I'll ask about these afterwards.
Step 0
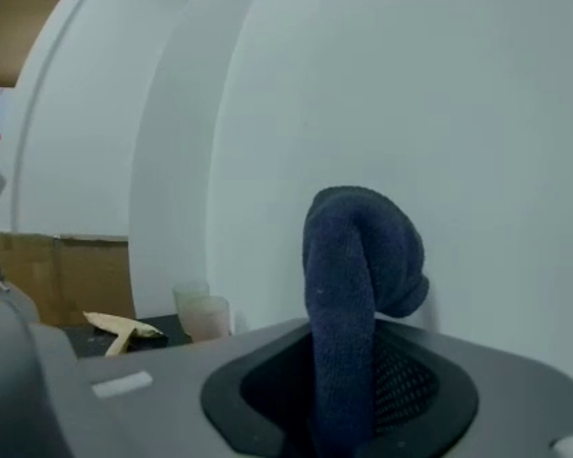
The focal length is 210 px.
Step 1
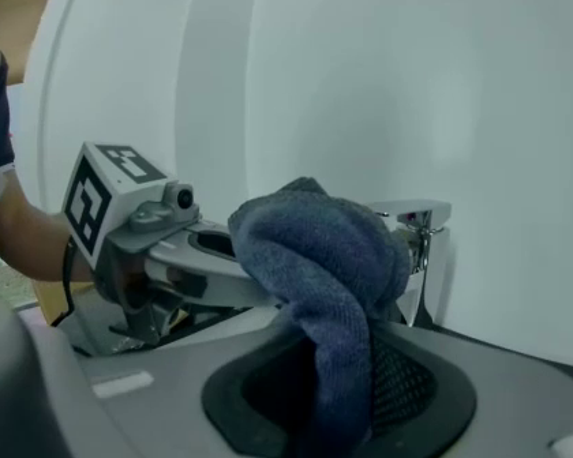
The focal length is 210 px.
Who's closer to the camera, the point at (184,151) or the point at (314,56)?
the point at (314,56)
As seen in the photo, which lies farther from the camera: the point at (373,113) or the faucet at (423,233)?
the point at (373,113)
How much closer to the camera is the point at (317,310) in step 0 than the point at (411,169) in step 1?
13.2 centimeters
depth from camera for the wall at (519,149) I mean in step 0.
6.6 centimeters
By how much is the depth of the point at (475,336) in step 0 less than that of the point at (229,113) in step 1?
46.3 centimeters
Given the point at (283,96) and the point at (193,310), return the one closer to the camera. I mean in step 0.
the point at (283,96)
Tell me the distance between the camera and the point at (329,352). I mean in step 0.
8.7 centimeters
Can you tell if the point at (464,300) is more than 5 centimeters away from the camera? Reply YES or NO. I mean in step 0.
YES
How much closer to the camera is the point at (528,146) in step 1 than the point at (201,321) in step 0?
24.2 centimeters
